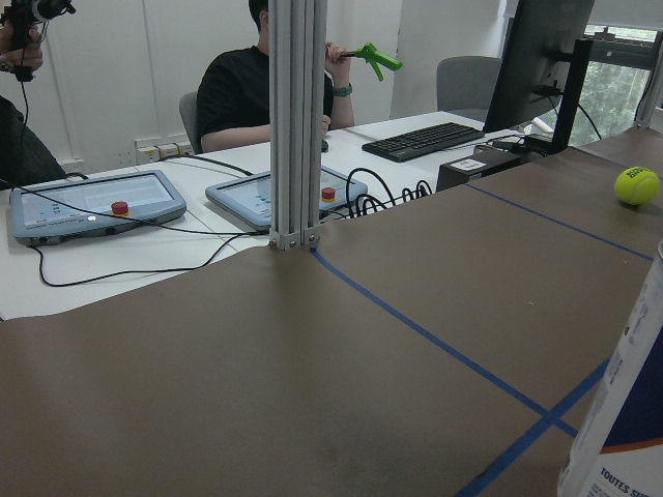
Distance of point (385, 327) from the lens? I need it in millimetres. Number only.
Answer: 523
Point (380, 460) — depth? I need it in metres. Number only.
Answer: 0.380
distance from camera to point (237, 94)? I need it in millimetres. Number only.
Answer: 1393
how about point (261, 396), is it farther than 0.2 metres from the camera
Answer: yes
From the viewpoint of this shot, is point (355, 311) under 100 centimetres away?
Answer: yes
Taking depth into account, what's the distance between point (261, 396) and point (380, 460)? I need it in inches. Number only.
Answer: 4.7
